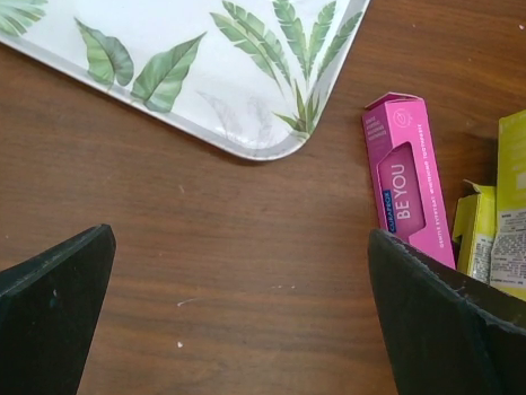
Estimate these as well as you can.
Q: left or right: gripper position relative to the pink carton at [403, 164] in the image?
A: Left.
Q: If the gripper travels 0.2 m the way it's pointing, do its fingertips pass the point level with the pink carton at [403, 164]?
A: Yes.
